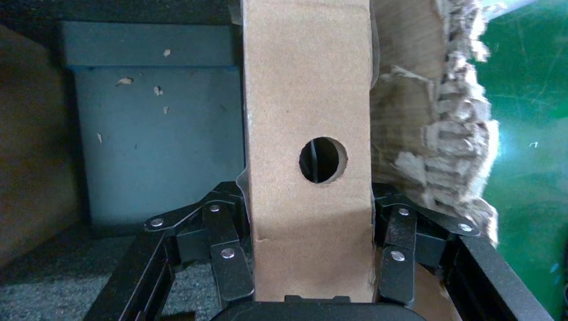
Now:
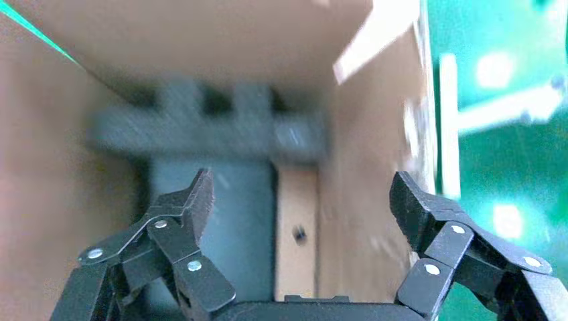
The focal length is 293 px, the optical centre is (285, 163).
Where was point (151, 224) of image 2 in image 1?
on the gripper
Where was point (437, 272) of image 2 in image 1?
on the gripper
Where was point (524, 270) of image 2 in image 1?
on the gripper
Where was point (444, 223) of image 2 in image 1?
on the gripper
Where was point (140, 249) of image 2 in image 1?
on the gripper
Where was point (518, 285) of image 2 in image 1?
on the gripper
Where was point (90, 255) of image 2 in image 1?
on the gripper
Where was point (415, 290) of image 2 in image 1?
on the gripper
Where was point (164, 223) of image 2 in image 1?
on the gripper
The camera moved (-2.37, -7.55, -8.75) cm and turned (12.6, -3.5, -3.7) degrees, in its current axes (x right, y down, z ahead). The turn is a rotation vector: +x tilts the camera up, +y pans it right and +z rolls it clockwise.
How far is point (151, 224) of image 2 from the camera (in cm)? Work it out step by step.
Match in image 1: it moves with the camera, so can't triangulate
Depth ≈ 10.2 cm
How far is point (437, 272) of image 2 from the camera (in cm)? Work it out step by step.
Match in image 1: it moves with the camera, so can't triangulate
Depth ≈ 8.0 cm
